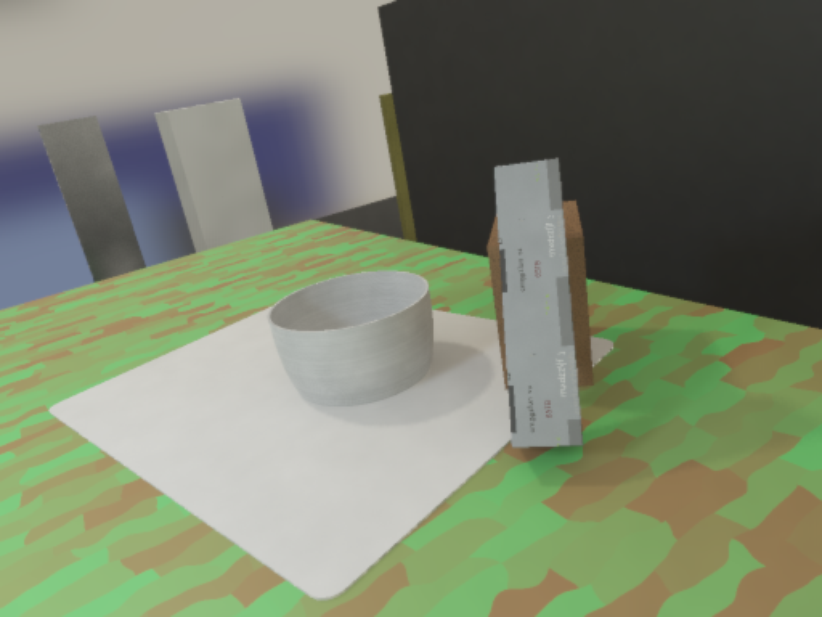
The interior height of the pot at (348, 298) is 0.065 m.
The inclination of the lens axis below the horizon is 21 deg.
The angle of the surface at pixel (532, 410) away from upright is 33 deg.
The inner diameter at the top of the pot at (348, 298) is 0.129 m.
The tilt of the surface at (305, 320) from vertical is 4 deg.
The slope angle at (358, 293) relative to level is 88 deg.
